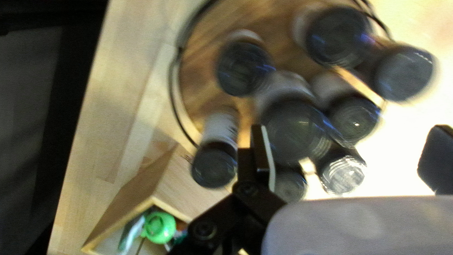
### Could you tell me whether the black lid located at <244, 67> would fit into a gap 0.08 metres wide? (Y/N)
Y

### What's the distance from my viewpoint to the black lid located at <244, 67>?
~0.214 metres

